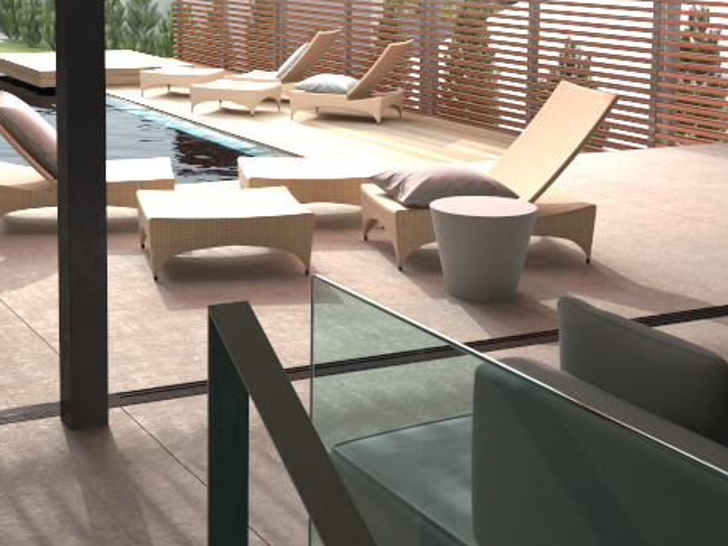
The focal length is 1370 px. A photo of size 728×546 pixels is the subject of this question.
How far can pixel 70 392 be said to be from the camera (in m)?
4.35

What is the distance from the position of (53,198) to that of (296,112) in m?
7.67

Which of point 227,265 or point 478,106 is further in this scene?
point 478,106

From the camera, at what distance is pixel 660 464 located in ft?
5.32

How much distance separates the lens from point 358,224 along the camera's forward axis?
25.0 feet

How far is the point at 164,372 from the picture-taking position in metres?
5.03

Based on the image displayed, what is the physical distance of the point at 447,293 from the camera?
6215 mm

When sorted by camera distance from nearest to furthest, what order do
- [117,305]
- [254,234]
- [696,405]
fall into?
[696,405] → [117,305] → [254,234]

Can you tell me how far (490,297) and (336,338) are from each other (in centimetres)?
384

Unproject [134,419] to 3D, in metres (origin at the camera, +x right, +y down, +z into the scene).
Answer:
(-0.74, 0.47, 4.50)

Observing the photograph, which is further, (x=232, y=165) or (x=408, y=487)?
(x=232, y=165)

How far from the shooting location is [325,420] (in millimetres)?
2365

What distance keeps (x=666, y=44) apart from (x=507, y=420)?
9831 millimetres

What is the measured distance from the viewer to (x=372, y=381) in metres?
2.21

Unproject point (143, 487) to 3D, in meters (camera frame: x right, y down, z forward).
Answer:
(-0.63, 0.60, 3.96)

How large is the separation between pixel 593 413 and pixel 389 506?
22.3 inches

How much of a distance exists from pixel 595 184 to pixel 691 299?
287cm

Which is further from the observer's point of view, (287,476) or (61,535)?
(287,476)

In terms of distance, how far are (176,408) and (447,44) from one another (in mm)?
9978

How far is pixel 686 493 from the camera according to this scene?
1.59 metres

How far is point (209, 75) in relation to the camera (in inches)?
626

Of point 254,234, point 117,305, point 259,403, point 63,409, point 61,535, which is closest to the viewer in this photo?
point 259,403

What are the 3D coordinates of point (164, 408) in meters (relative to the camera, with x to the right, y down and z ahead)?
(-0.66, 0.44, 4.60)
